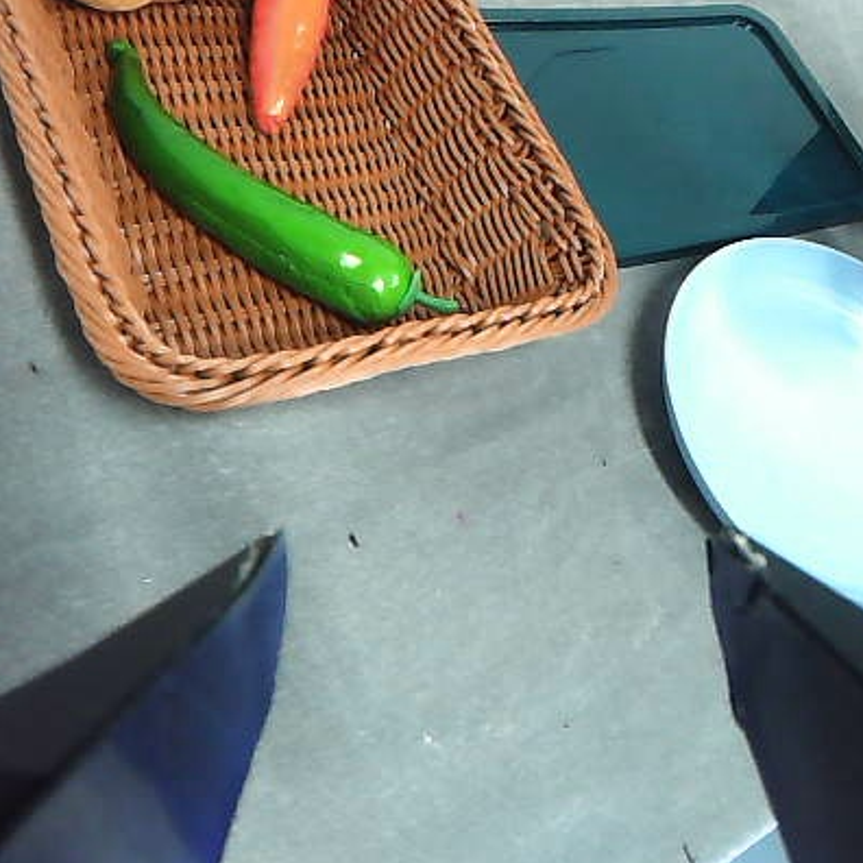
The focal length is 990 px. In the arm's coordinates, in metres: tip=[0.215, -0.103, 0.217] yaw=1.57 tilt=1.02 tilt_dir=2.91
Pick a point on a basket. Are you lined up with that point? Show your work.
Basket: pixel (506, 310)
Where the gripper would land if it went straight down: (255, 843)
Gap right in the image ≈ 0.052 m
Gap up in the image ≈ 0.158 m
Image right, in the arm's axes = (cos(yaw), sin(yaw)) = (cos(1.57), sin(1.57)) = (0.001, 1.000)
Image up, in the arm's axes = (-sin(yaw), cos(yaw)) = (-1.000, 0.001)
Move = gap right · image right + gap up · image up = 0.052 · (0.001, 1.000) + 0.158 · (-1.000, 0.001) = (-0.158, 0.052) m
New position = tip + move = (0.215, -0.103) + (-0.158, 0.052) = (0.057, -0.051) m
Distance to move = √((-0.158)² + 0.052²) = 0.166 m
Lined up (within 0.02 m)? 0.166 ≥ 0.02, so no
